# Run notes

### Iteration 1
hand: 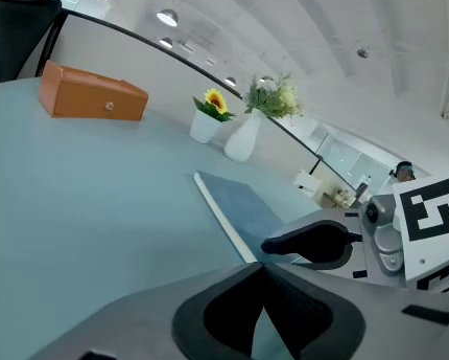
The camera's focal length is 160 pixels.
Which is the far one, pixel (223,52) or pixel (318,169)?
Pixel (223,52)
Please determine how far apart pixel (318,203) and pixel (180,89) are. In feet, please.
6 feet
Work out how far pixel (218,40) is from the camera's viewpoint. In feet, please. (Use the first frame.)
14 feet
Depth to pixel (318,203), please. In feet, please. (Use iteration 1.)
5 feet

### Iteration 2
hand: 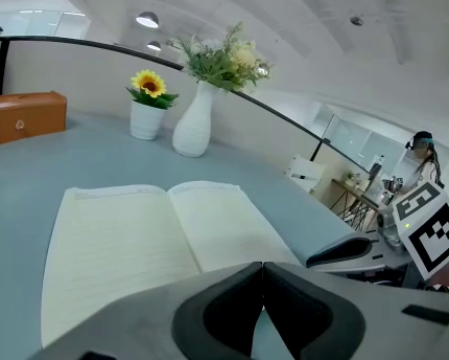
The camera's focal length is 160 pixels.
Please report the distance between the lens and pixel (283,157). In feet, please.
3 feet
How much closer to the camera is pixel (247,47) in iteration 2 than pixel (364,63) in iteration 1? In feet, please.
6 feet
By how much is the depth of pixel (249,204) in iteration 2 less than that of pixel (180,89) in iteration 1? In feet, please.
1 foot
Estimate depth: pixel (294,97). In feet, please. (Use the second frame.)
13 feet
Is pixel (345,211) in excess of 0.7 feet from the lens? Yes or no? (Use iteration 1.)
No
